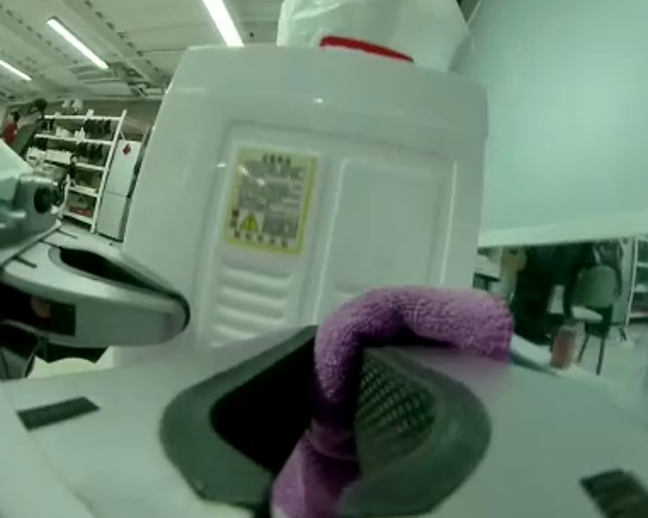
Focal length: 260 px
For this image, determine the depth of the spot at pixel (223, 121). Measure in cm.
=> Its depth is about 17.1 cm.
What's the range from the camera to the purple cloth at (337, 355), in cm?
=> Depth: 9.1 cm.
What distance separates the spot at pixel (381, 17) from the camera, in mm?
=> Estimated at 190 mm.
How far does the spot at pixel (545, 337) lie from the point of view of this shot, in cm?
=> 114.7 cm, roughly.
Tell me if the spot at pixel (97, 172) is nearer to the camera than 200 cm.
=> No.
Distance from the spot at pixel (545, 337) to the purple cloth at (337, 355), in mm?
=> I get 1635 mm.
